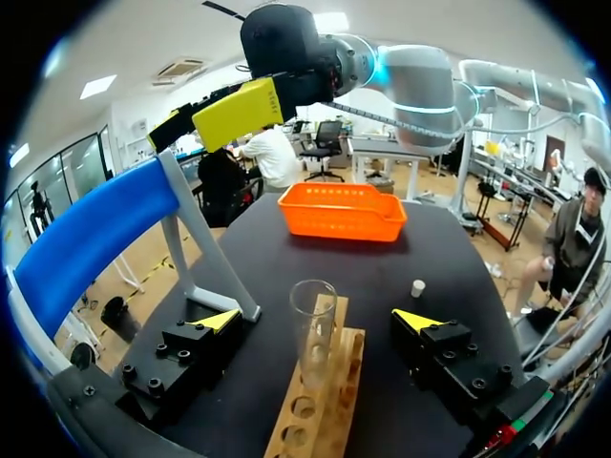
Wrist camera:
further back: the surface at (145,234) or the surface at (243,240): the surface at (145,234)
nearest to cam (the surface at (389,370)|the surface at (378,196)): the surface at (389,370)
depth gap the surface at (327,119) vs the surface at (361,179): 251.0cm
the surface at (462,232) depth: 48.3cm
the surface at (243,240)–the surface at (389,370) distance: 42.9cm
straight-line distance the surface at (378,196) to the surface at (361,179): 139.7cm
